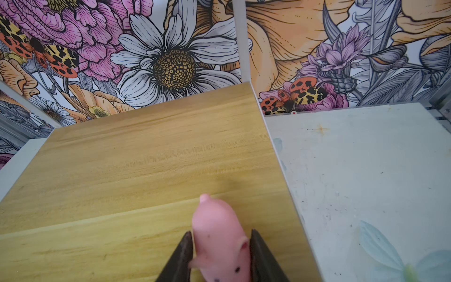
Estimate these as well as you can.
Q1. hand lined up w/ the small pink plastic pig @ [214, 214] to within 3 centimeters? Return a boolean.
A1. true

